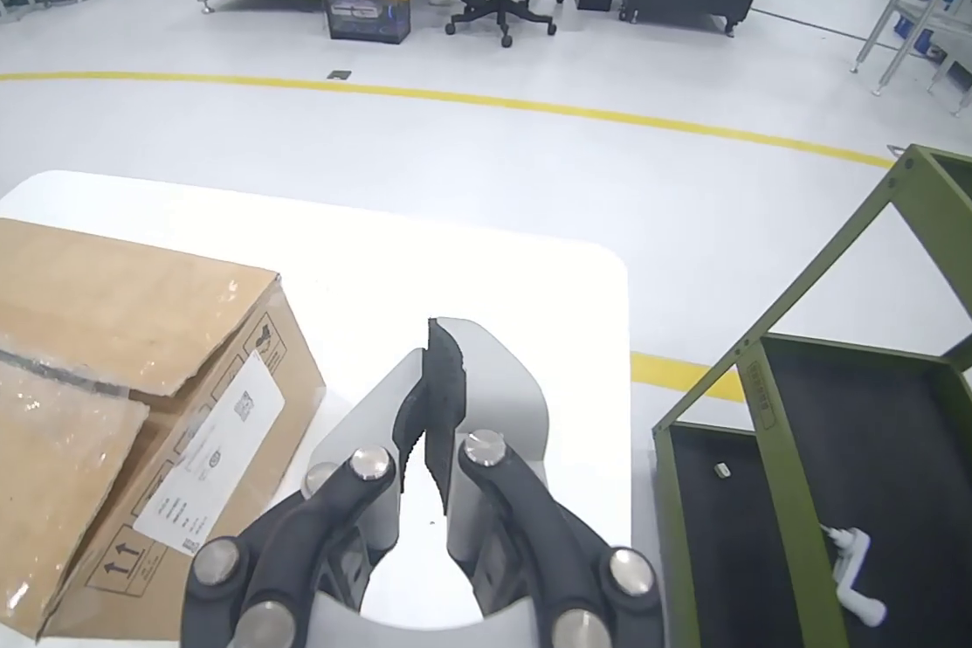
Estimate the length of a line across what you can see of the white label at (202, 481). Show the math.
True size: about 12.8 cm
Edge pixels: (161, 542), (273, 380)
Apparent size = sqrt((273 - 161)^2 + (542 - 380)^2) = 197 px
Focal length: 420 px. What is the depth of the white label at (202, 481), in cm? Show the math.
Depth = focal length * true size / apparent size = 420 * 12.8 / 197 = 27.3 cm
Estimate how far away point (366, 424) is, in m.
0.10
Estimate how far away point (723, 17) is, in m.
2.72
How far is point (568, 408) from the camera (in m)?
0.41
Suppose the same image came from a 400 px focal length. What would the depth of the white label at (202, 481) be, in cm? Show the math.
Depth = focal length * true size / apparent size = 400 * 12.8 / 197 = 26.0 cm
